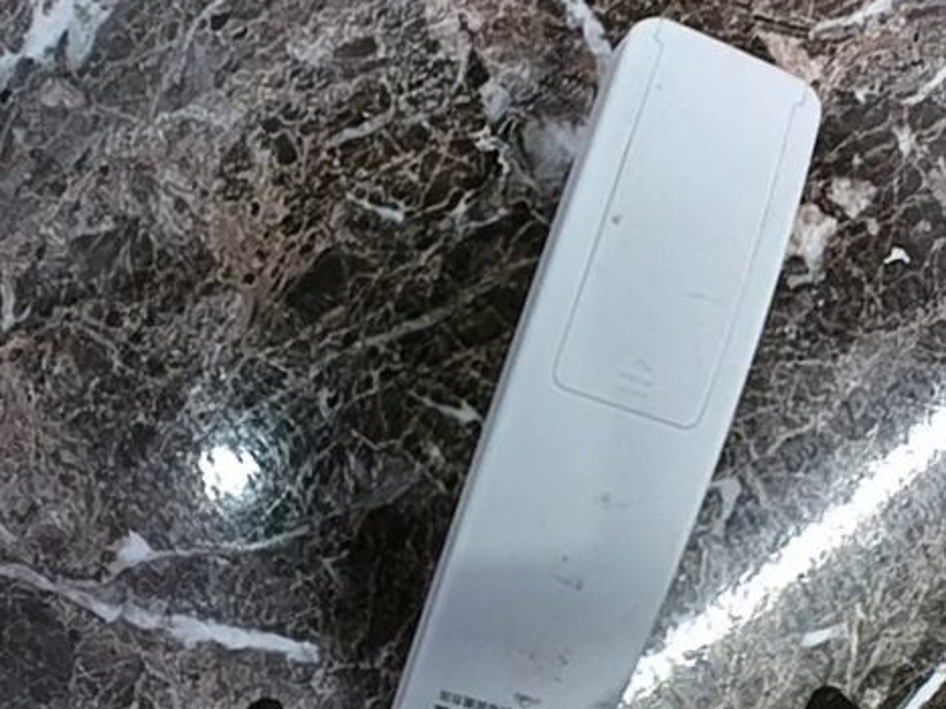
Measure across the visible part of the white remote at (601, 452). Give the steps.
Real size ≈ 3.5 cm
Edge pixels: (490, 415), (705, 488)
Size in the image = √((705 - 490)² + (488 - 415)²) = 227 px
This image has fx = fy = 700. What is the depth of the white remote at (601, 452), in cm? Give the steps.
Distance from the camera = focal length · real size / size in the image = 700 · 3.5 / 227 = 10.8 cm
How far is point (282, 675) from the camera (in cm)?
12.2
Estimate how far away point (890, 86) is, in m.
0.126
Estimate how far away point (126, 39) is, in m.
0.111
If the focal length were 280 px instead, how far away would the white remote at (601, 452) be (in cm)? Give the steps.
Distance from the camera = focal length · real size / size in the image = 280 · 3.5 / 227 = 4.3 cm
